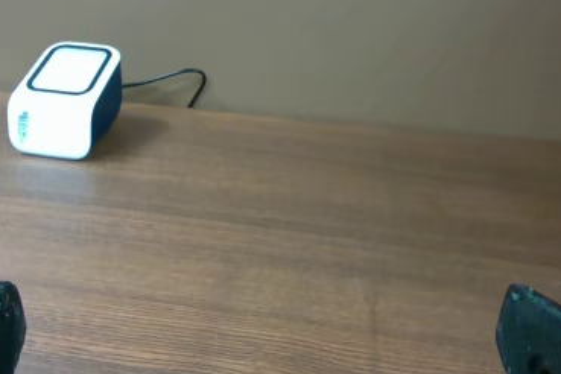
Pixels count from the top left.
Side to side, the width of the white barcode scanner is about 11.1 centimeters.
